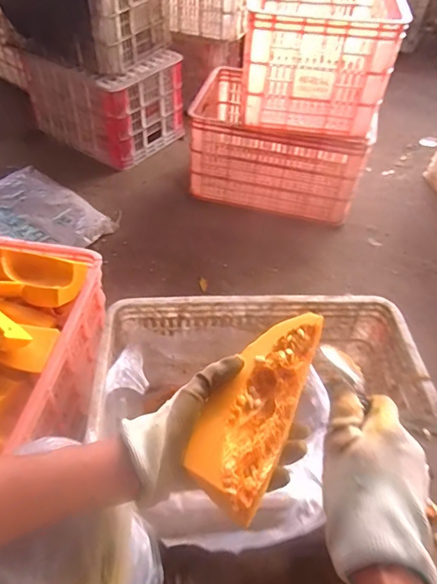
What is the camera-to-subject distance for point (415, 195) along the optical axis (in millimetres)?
1566

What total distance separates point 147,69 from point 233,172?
16.99 inches

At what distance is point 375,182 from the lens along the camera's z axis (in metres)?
1.592

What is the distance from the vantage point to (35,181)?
143.6cm

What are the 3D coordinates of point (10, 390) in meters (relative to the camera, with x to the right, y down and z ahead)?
(-0.326, 0.154, 0.697)

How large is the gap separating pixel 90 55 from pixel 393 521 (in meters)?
1.511

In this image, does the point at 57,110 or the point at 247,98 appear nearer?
the point at 247,98

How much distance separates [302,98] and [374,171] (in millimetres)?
614

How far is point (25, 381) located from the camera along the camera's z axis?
704 millimetres

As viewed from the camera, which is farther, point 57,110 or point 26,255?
point 57,110

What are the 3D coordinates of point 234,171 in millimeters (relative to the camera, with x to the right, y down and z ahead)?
(46, -363, 1359)

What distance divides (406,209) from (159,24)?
0.984 m

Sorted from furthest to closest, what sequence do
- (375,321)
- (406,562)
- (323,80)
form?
(323,80) → (375,321) → (406,562)

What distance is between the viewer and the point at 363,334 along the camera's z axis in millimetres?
905

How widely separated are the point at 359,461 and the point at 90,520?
0.762ft

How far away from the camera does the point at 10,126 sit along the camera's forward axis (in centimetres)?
166.9

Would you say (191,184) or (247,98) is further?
(191,184)

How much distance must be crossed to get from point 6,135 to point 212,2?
0.889 metres

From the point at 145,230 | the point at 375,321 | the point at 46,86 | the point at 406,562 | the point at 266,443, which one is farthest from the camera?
the point at 46,86

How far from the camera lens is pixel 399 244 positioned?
4.687ft

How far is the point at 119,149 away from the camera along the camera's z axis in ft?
4.923

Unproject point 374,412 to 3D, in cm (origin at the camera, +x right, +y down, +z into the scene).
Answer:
(12.0, 9.3, 36.5)

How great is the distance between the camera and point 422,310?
49.39 inches
